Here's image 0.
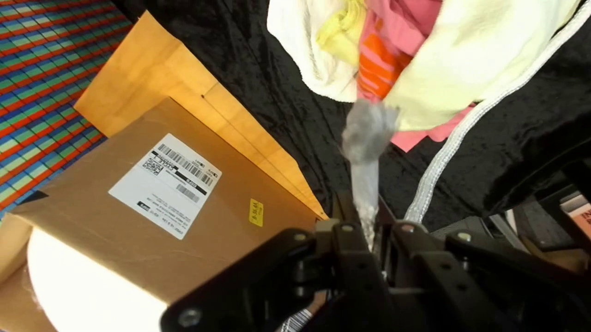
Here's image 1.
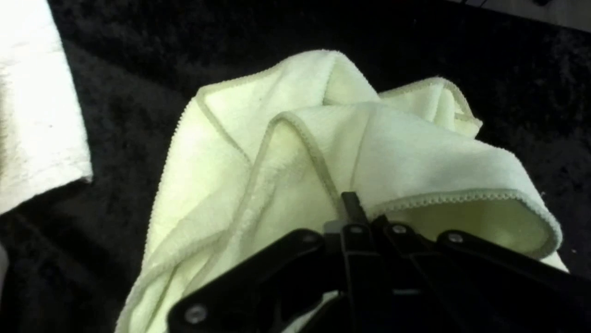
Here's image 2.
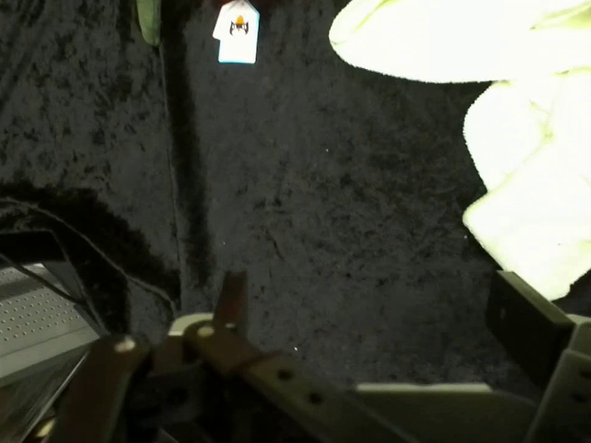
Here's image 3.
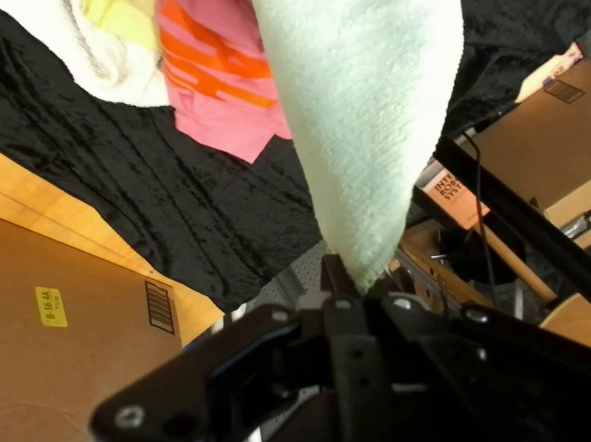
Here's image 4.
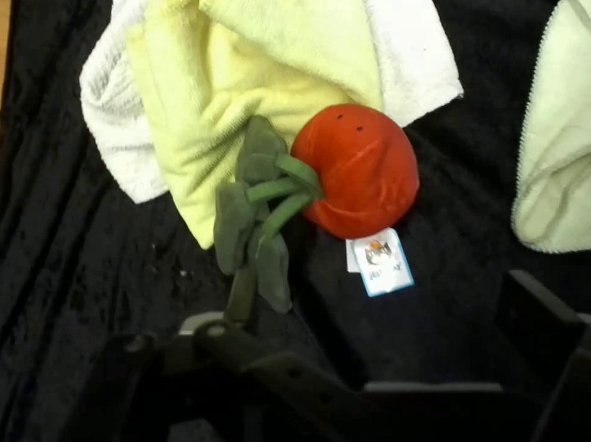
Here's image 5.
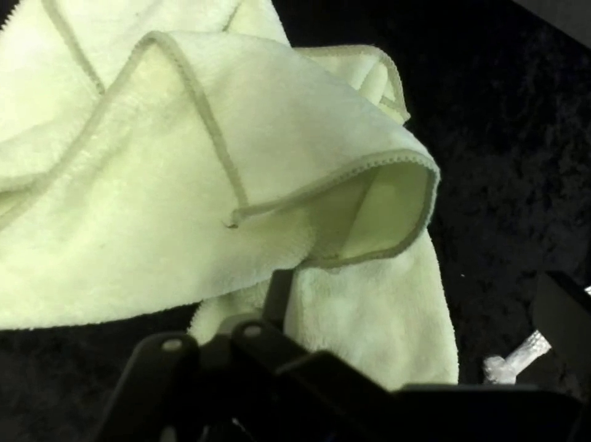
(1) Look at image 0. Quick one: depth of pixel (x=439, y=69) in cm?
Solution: ~34.0 cm
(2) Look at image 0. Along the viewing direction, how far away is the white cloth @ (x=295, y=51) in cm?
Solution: ~46.9 cm
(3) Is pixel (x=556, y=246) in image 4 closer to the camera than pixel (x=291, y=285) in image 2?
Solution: yes
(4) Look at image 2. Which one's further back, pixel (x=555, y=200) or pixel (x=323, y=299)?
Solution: pixel (x=323, y=299)
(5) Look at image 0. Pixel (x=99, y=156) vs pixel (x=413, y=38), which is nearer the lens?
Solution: pixel (x=413, y=38)
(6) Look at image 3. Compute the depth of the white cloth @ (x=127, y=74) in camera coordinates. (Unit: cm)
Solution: ~40.1 cm
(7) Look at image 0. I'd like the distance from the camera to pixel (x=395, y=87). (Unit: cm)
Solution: ~38.8 cm
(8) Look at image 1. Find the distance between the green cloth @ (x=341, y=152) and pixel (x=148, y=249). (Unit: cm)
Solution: ~11.3 cm
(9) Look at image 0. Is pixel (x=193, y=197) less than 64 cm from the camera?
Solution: yes
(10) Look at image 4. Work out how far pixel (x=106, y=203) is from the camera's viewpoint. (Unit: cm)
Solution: ~38.1 cm
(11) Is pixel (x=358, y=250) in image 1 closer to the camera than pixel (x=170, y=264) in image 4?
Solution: yes
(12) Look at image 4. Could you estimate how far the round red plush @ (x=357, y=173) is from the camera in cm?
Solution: ~24.7 cm
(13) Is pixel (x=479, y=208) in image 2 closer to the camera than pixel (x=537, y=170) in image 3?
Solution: yes
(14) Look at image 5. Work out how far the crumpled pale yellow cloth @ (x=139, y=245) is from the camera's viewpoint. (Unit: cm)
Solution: ~19.9 cm
